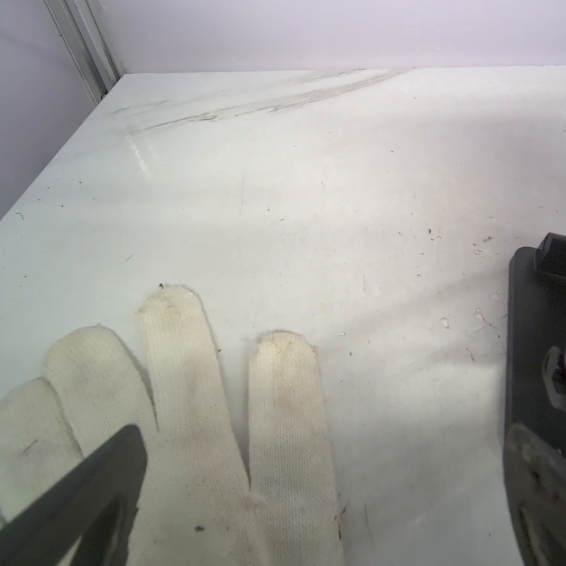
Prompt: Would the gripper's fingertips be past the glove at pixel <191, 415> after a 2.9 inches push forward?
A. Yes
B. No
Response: A. Yes

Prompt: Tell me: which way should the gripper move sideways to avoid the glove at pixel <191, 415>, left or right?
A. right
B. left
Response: A. right

